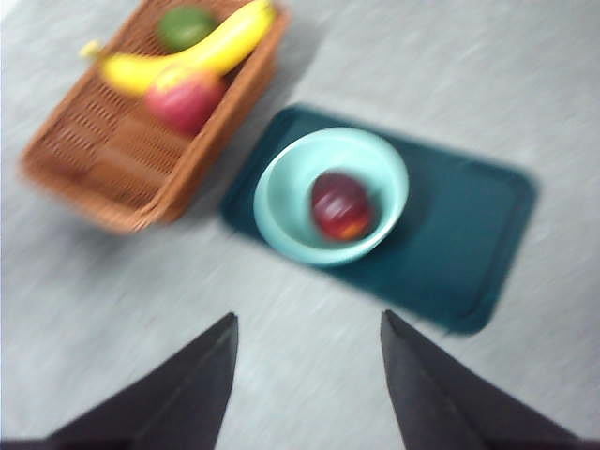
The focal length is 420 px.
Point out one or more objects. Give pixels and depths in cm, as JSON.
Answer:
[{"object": "green fruit", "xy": [185, 26], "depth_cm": 48.1}]

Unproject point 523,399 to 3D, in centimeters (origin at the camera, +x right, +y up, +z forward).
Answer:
(15.7, -12.8, 30.8)

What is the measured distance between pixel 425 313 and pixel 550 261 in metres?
0.110

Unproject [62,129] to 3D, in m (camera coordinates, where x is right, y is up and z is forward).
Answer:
(-0.263, 0.101, 0.457)

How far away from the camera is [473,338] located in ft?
1.090

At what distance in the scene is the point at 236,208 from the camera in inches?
16.76

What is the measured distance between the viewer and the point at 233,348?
0.376 ft

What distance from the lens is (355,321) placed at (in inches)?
14.07

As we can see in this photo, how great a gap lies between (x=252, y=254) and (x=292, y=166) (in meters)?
0.093

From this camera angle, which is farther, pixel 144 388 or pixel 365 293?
pixel 365 293

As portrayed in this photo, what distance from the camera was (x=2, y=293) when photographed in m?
0.445

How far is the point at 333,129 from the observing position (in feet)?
1.449

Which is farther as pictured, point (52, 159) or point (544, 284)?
point (52, 159)

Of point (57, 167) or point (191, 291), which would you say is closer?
point (191, 291)

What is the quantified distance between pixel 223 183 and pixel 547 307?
31.7 cm

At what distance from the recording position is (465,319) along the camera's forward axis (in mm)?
335

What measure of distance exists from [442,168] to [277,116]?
0.598ft

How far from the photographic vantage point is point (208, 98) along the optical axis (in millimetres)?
424
